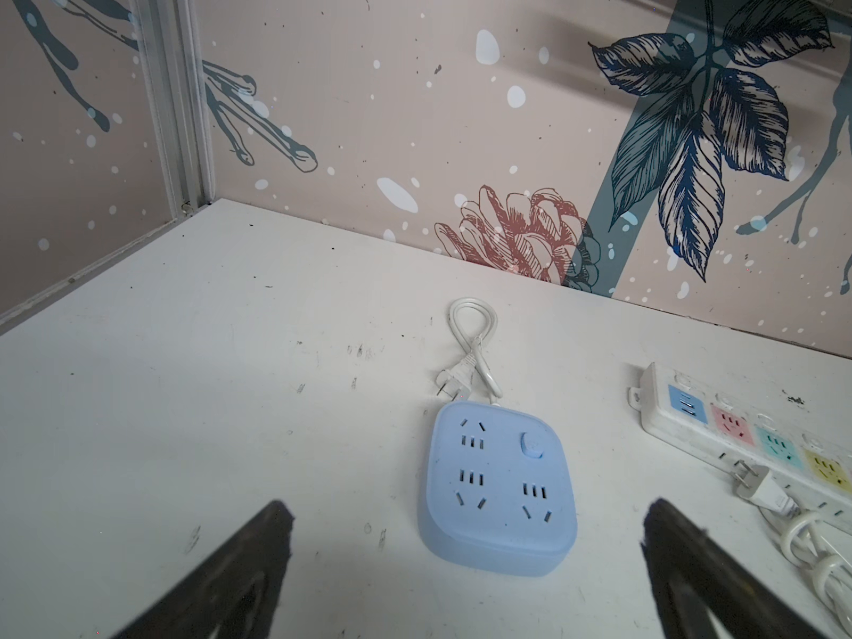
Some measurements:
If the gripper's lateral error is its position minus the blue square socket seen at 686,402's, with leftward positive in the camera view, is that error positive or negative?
Positive.
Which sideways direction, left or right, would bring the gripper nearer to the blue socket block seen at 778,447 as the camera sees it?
Right.
